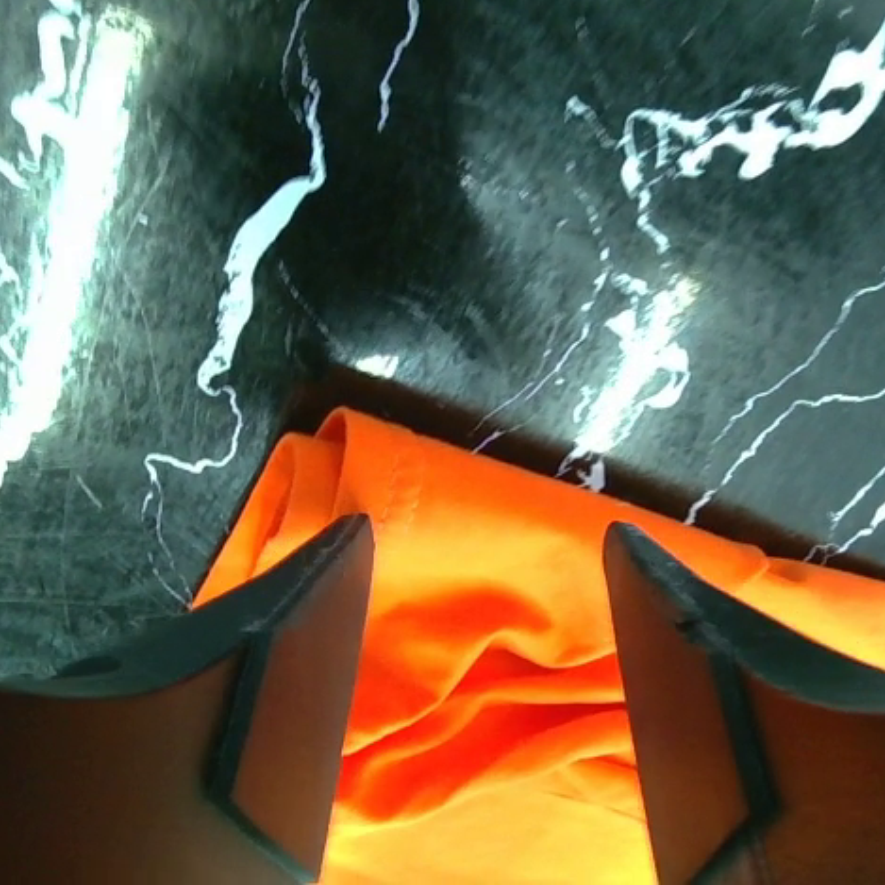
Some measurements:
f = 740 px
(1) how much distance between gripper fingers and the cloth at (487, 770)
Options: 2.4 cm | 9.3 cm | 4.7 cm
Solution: 9.3 cm
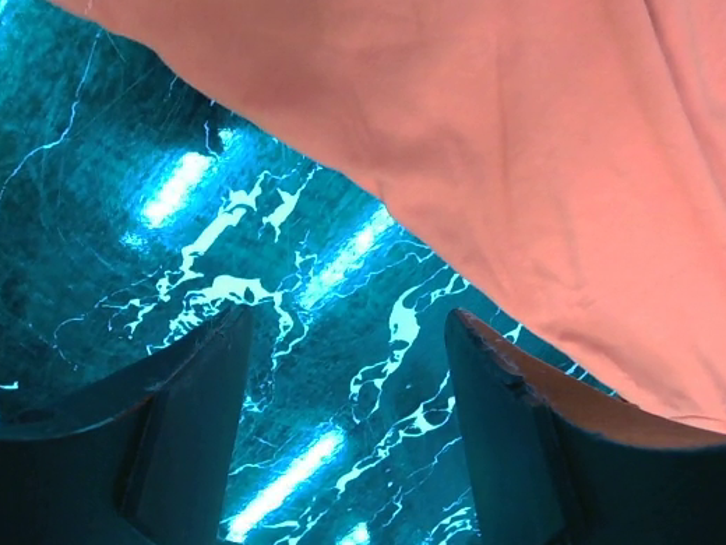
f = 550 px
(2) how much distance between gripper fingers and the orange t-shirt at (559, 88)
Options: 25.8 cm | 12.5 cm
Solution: 12.5 cm
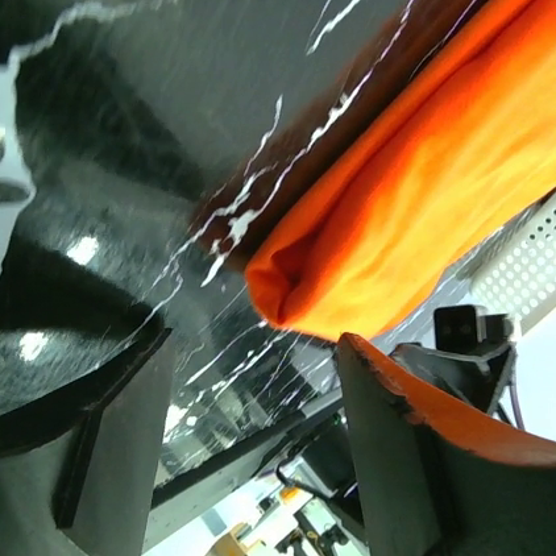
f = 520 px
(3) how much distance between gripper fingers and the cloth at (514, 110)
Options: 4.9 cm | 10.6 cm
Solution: 10.6 cm
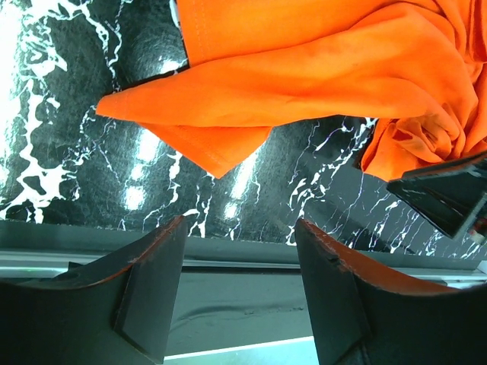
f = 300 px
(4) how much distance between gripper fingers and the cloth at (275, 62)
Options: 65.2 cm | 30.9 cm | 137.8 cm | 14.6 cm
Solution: 14.6 cm
